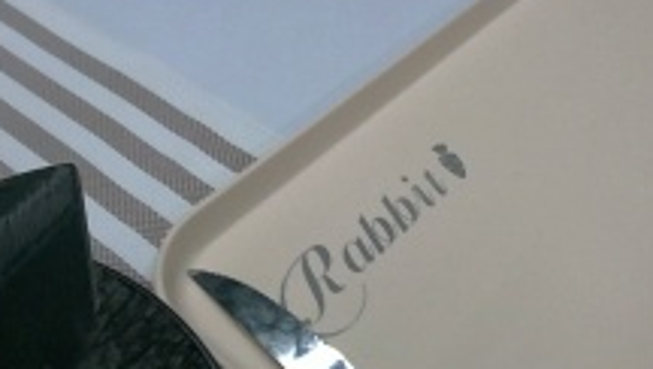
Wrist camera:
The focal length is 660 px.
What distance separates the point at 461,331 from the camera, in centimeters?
Roughly 21.0 cm.
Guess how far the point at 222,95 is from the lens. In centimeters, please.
Roughly 29.8 cm.
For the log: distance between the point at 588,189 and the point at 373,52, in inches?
Around 4.8 in, point to point.
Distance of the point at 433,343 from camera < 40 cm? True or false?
true
